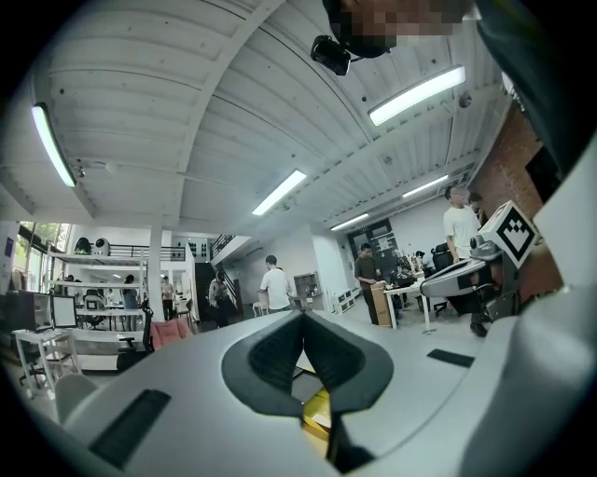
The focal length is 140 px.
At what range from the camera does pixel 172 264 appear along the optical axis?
547.9 centimetres

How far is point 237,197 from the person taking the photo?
99.15 inches

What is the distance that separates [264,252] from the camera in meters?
5.369

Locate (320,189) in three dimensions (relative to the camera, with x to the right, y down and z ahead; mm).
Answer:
(325, -936, 2490)

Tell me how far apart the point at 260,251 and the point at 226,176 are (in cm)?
388.2

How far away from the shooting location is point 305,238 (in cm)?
423.6

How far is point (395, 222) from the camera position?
15.205ft

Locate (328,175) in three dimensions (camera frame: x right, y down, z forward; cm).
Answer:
(45.6, -113.7, 231.7)

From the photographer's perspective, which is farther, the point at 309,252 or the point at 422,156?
the point at 309,252

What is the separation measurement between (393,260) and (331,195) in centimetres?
355.5

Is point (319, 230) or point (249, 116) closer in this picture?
point (249, 116)

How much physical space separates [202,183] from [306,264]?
3271 mm

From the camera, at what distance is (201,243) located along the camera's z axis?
618.3 cm

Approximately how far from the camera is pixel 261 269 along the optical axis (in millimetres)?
5450

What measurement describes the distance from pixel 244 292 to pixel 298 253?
147.47 inches

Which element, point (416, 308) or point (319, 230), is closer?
point (416, 308)

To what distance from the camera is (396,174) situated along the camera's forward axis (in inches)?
105.48
